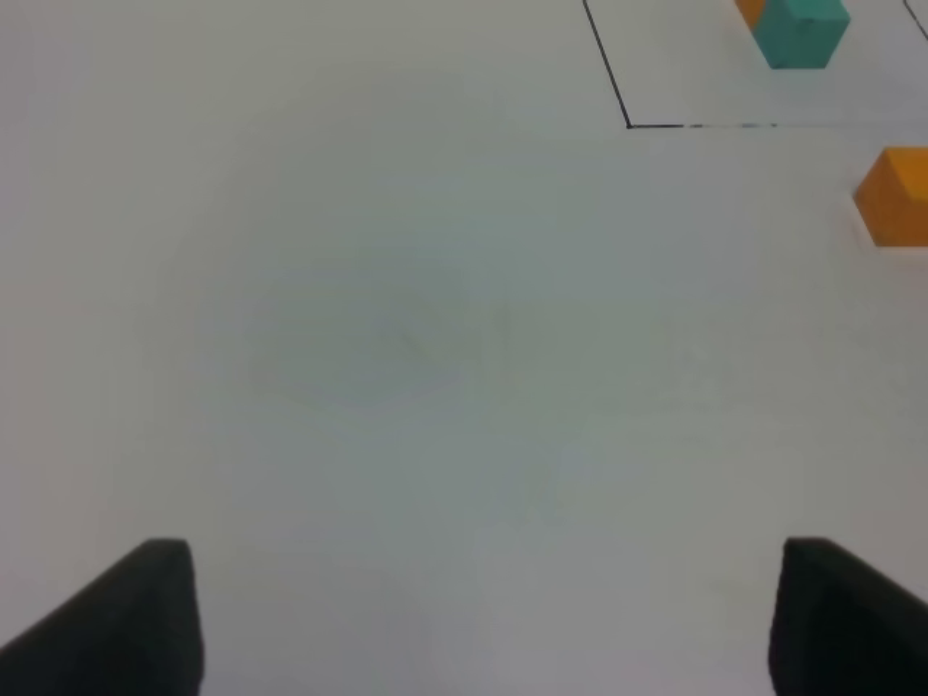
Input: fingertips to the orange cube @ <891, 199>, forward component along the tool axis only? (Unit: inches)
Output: approx. 14.7 in
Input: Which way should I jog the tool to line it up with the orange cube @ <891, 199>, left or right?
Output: right
